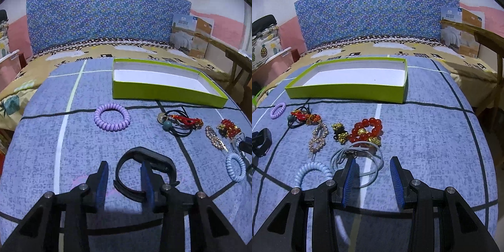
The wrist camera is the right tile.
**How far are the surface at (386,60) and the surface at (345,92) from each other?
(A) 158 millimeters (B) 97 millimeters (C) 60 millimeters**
A

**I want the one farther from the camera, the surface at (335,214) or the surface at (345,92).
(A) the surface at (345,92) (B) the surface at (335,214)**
A

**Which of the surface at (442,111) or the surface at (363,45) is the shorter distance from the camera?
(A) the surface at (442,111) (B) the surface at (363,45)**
A

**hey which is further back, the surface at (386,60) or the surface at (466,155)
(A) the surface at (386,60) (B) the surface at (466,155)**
A

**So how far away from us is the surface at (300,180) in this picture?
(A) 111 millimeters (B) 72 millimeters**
A

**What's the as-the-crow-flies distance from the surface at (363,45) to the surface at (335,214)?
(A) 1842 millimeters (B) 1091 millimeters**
B

